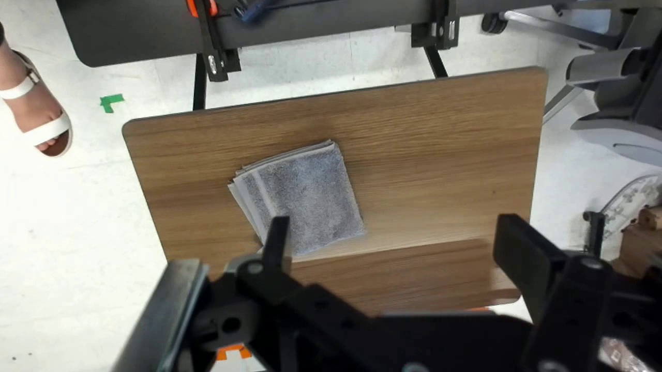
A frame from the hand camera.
Checking: how far is the towel near (310, 196) from my camera right now?
(a) 1461mm
(b) 924mm
(c) 585mm
(d) 370mm
Answer: (c) 585mm
For the desk near (439, 150) and the spot at (406, 355), whose distance to the camera is larger?
(a) the spot at (406, 355)
(b) the desk near (439, 150)
Answer: (b) the desk near (439, 150)
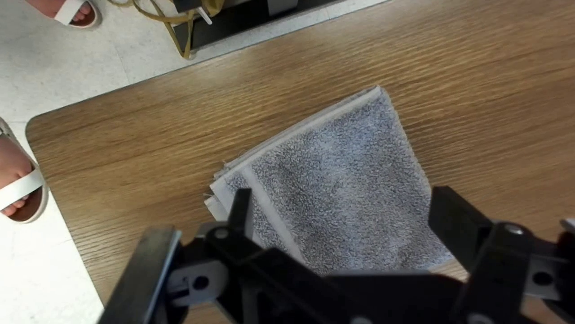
Checking: how far is the folded grey towel near (355, 171) from my camera right now?
(a) 283mm
(b) 165mm
(c) 97mm
Answer: (a) 283mm
